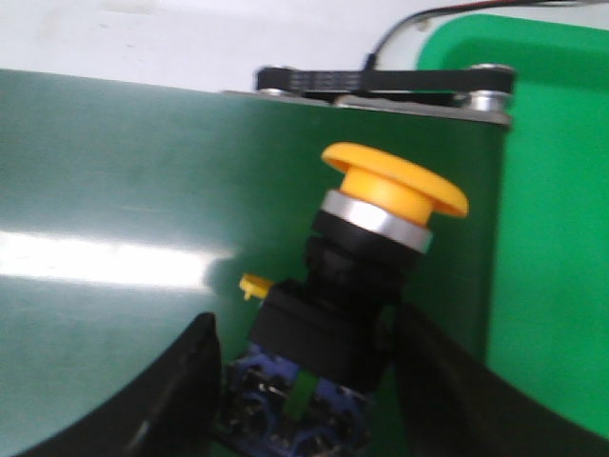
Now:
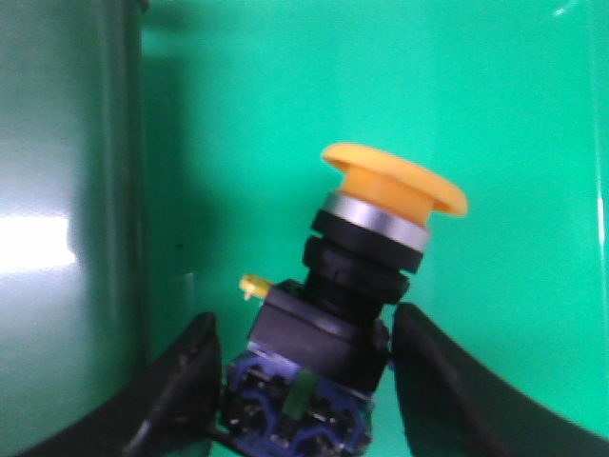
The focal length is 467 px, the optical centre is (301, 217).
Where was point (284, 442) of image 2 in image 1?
moved
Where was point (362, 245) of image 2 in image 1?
moved
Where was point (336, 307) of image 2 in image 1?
moved
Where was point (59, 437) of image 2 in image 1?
on the gripper
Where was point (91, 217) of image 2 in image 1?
[486, 256]
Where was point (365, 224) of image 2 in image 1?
moved
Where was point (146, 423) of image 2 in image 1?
on the gripper
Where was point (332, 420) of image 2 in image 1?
moved
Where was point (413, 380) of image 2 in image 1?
on the gripper
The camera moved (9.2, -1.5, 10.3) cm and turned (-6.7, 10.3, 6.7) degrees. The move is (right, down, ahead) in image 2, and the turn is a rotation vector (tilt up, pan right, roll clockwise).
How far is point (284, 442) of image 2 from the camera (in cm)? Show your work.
Match in image 1: it moved, so can't triangulate
Estimated depth ~ 10.0 cm
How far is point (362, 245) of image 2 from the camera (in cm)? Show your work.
Match in image 1: it moved, so can't triangulate
Estimated depth ~ 10.6 cm
